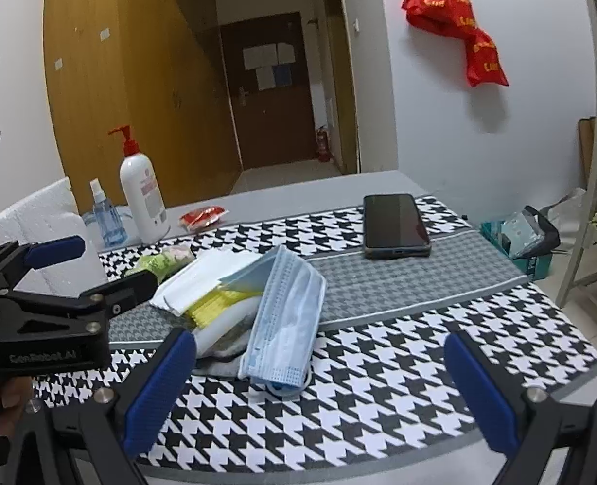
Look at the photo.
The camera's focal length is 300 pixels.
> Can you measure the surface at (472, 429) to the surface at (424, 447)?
about 1.3 inches
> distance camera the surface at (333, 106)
about 111.8 inches
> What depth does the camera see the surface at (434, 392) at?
about 6.5 inches
